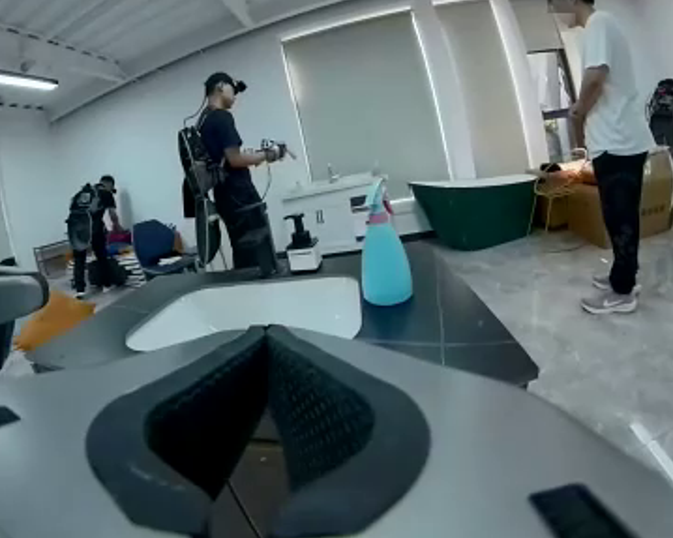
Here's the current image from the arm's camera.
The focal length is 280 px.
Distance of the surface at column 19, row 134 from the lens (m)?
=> 2.21m
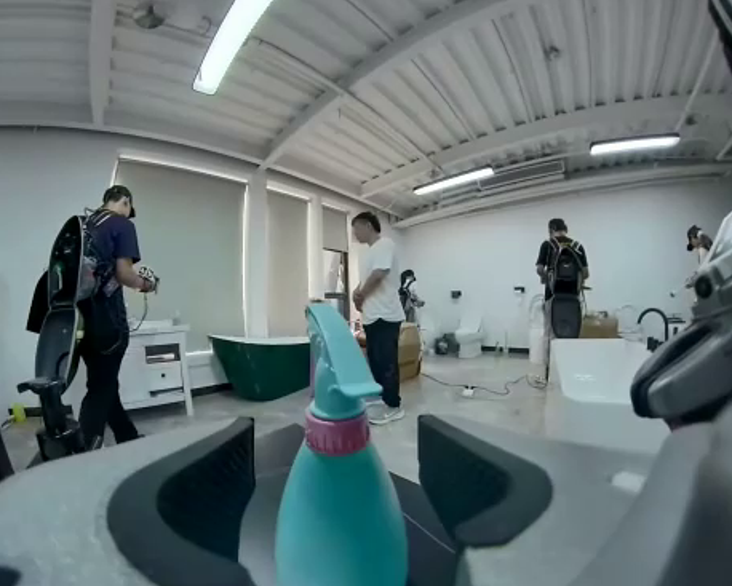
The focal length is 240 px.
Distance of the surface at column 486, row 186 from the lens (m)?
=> 3.50m
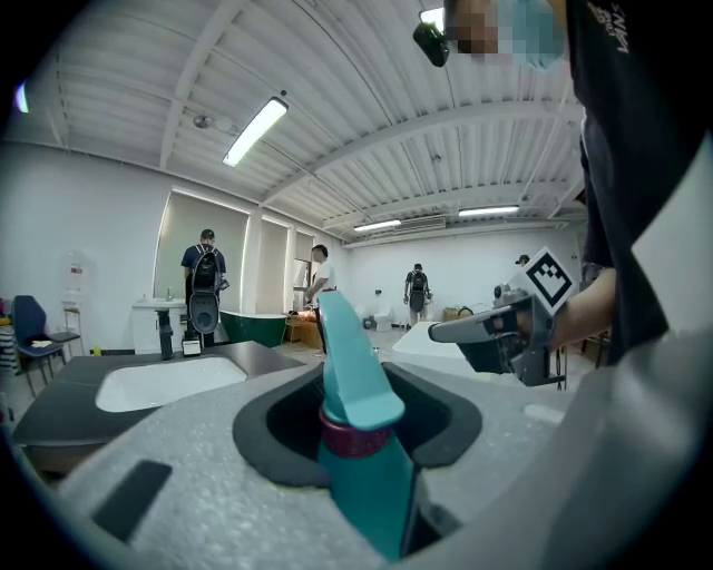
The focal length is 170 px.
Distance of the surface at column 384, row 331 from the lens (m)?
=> 4.46m
